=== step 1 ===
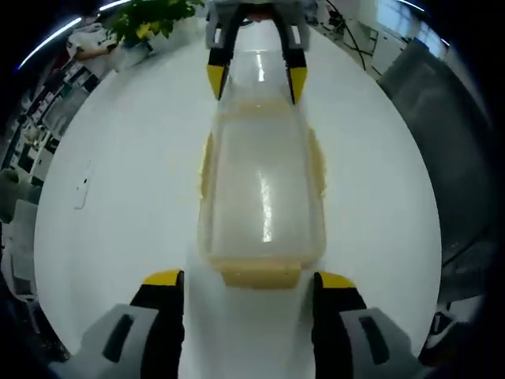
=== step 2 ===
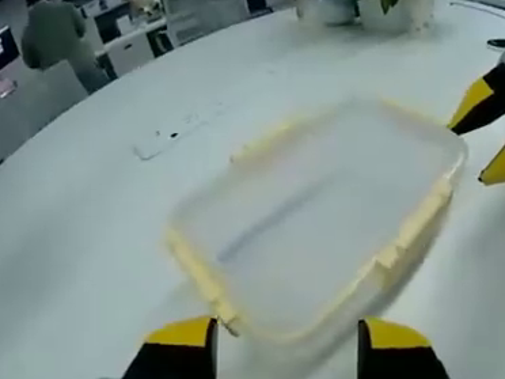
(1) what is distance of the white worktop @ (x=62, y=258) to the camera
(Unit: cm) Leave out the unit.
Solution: 26.4
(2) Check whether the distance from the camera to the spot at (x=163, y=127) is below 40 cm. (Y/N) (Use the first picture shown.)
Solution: Y
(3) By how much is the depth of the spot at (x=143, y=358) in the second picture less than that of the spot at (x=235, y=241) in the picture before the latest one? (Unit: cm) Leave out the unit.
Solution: 7.0
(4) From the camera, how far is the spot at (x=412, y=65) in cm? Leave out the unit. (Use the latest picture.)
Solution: 40.1
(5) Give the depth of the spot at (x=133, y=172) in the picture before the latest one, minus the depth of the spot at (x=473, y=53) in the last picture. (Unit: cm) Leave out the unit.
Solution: -22.9
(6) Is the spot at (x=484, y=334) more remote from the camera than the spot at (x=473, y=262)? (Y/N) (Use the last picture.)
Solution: N
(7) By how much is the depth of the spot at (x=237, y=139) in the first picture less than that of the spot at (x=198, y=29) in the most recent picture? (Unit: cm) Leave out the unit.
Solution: 209.7
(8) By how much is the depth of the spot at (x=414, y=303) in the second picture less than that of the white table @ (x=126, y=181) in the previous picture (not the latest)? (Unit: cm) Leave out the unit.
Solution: 3.2
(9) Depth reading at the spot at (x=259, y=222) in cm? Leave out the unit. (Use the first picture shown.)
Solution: 14.7
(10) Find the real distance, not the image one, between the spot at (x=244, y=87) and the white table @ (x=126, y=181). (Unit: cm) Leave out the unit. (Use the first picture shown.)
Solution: 22.2
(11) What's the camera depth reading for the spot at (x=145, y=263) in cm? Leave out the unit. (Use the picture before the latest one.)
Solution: 14.2
